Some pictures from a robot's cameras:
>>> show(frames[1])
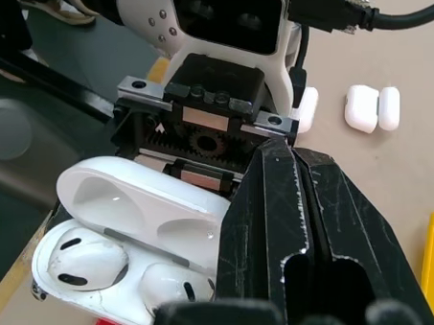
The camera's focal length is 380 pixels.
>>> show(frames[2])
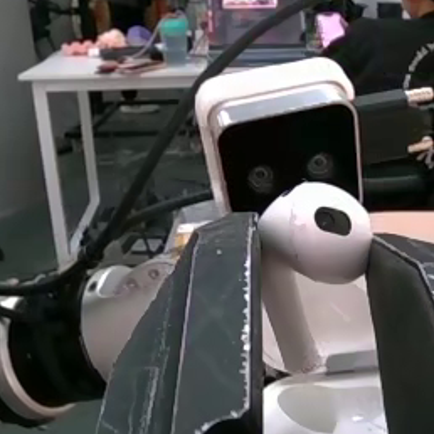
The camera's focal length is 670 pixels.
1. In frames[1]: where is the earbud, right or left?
Left.
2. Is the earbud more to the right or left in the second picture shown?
Right.
